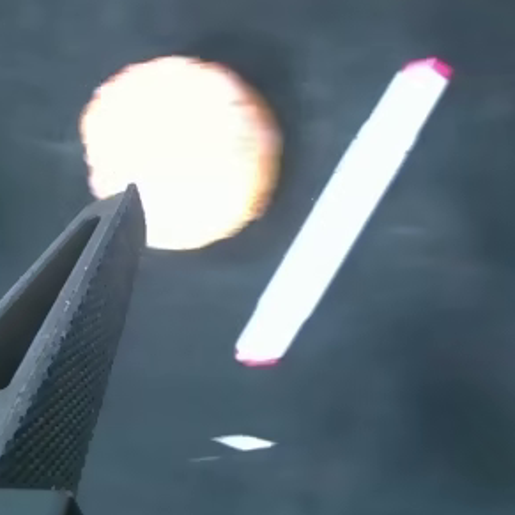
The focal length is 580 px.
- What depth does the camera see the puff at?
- 23.4 cm.
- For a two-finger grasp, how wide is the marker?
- 2.4 cm.
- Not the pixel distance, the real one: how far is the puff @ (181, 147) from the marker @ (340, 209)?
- 7.3 cm.
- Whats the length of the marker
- 16.6 cm.
